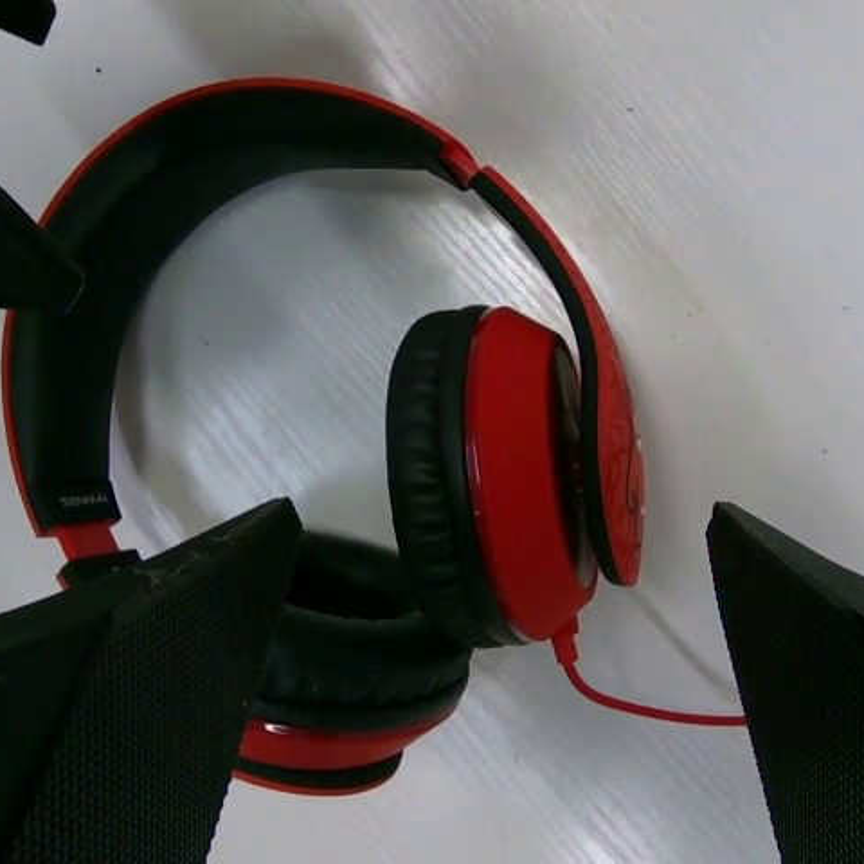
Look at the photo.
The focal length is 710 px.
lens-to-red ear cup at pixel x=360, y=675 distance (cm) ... 16.8
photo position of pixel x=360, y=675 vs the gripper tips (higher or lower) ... lower
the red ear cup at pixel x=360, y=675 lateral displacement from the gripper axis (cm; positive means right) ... -3.4
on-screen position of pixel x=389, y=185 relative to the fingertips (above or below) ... above
